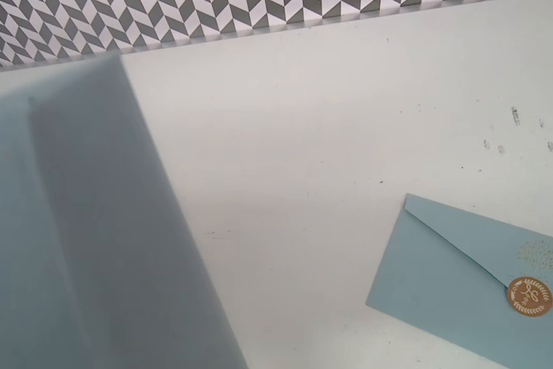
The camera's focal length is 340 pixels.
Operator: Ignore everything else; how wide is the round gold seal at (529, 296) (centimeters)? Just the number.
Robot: 3.0
